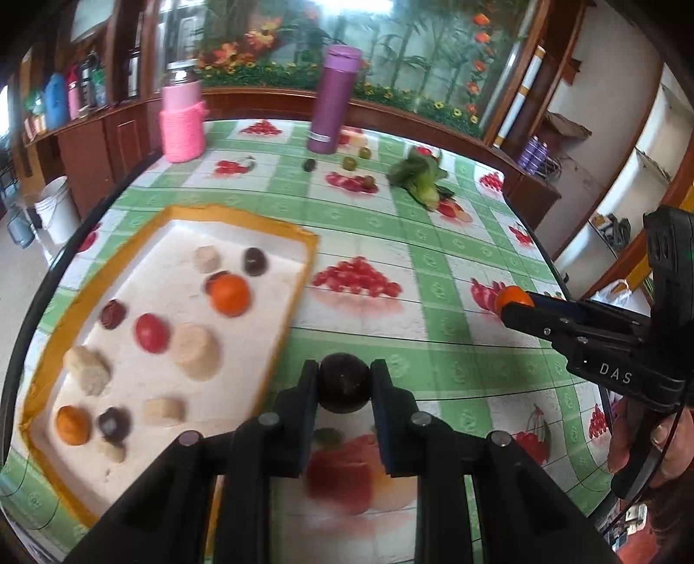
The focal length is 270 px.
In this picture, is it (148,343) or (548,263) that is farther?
(548,263)

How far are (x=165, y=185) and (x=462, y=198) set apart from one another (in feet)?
1.793

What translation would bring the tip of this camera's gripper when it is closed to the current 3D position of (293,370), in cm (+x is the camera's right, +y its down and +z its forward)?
(-3.9, 2.2, 7.4)

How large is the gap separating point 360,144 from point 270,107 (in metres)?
0.764

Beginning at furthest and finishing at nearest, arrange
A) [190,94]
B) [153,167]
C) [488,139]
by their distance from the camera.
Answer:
1. [488,139]
2. [153,167]
3. [190,94]

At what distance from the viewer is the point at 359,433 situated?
184mm

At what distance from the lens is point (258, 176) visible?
1.180 feet

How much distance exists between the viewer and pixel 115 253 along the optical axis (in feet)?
0.606

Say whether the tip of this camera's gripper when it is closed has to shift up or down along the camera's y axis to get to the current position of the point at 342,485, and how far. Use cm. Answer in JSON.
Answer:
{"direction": "down", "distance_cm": 9.8}

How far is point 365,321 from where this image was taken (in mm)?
249

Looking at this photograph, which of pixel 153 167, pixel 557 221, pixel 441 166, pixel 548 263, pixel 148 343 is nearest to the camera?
pixel 148 343

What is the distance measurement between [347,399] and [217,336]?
0.142 meters

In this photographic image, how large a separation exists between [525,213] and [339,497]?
172.0 cm

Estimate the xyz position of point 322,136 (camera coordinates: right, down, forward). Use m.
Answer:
(-0.037, -0.300, 0.428)

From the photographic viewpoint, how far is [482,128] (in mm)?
1083

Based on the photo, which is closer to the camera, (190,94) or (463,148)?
(190,94)

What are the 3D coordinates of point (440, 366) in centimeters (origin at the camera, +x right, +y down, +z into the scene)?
(9.2, 6.5, 23.7)

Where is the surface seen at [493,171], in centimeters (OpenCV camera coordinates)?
(39.0, -32.9, 55.1)

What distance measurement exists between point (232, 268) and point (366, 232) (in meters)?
0.170

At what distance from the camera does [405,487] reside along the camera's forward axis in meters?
0.163

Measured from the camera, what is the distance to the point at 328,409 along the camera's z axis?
0.113 metres

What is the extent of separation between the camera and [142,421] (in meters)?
0.142

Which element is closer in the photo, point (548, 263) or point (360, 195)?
point (360, 195)

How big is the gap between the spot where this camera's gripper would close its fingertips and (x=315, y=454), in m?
0.087

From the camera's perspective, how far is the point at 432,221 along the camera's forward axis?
15.40 inches

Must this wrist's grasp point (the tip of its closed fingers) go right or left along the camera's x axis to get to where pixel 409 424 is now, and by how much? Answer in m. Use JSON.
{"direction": "right", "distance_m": 0.020}

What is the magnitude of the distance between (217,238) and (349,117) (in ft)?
3.539
